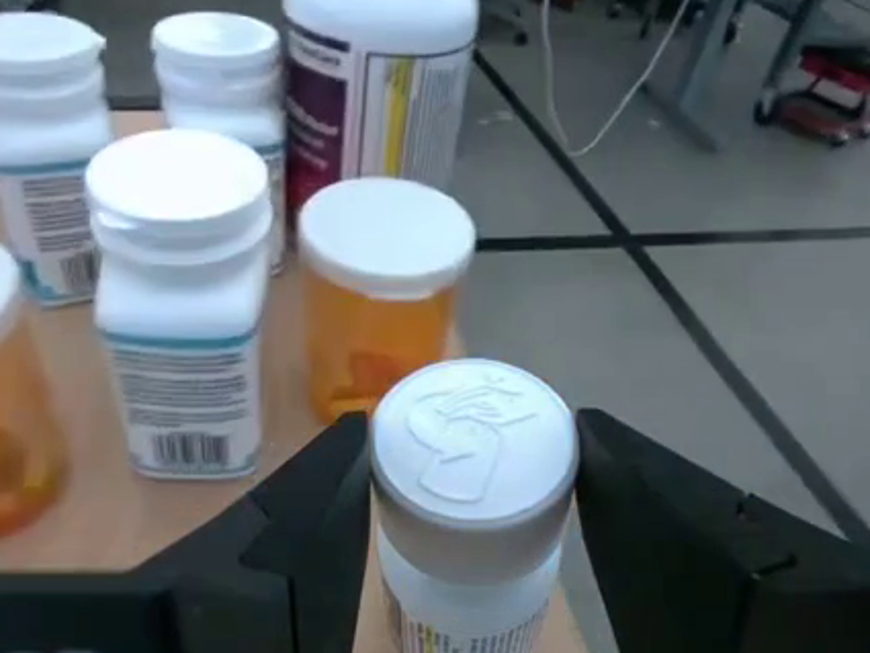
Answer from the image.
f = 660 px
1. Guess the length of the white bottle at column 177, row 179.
Roughly 9.6 cm.
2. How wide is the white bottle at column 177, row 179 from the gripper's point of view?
Roughly 3.8 cm.
